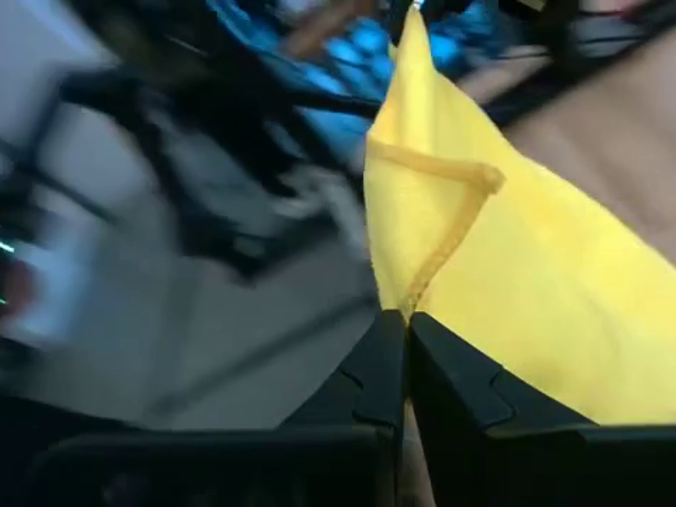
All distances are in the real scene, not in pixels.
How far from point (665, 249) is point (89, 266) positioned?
4269 mm

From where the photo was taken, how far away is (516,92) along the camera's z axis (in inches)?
26.56

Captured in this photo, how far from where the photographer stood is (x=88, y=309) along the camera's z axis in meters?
3.680

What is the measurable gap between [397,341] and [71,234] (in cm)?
420.9

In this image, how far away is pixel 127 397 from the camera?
2.443 metres

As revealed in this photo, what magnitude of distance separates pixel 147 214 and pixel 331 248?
3.818m

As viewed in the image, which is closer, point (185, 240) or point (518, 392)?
point (518, 392)

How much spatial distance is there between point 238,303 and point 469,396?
7.456ft

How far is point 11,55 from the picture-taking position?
3275 mm

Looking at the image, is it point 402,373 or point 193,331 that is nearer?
point 402,373

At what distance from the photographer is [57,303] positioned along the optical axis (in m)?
3.606

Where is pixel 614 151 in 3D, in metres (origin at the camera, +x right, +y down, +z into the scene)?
(0.333, -0.123, 0.524)

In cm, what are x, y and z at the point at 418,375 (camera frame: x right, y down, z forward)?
(1.6, 2.4, 9.1)

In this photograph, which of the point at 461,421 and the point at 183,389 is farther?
the point at 183,389

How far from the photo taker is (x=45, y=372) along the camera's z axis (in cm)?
344.2

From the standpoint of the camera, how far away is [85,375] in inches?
116.35

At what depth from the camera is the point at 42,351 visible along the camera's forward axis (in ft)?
11.638
